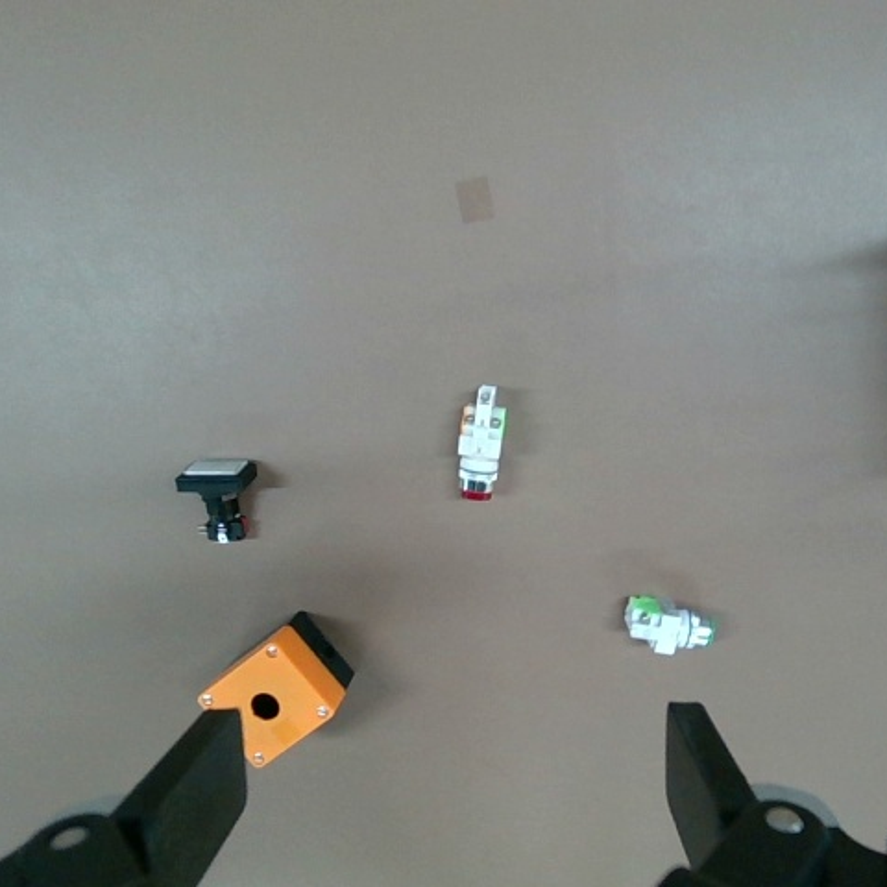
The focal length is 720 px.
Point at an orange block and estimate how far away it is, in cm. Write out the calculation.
Location: (287, 688)
Edge pixels: (248, 652), (312, 731)
Size in pixels = √((312 - 248)² + (731 - 652)²) = 102 px
Actual size ≈ 7.4 cm
Depth = focal length × actual size / size in pixels = 720 × 7.4 / 102 = 52.2 cm
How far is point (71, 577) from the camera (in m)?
0.579
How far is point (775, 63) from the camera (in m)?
0.487
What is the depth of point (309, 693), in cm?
51.6
